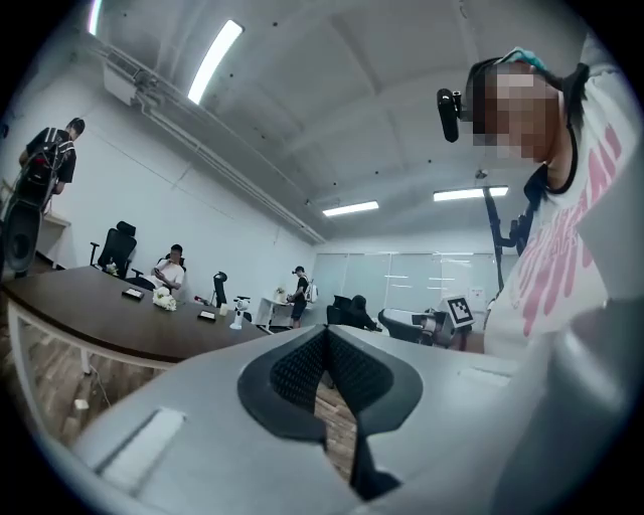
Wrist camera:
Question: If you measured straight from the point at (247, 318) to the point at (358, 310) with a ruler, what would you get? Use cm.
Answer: 182

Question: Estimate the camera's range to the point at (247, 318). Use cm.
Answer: 227

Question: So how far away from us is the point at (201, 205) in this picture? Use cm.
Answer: 235

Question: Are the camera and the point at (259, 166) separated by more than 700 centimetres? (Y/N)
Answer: N

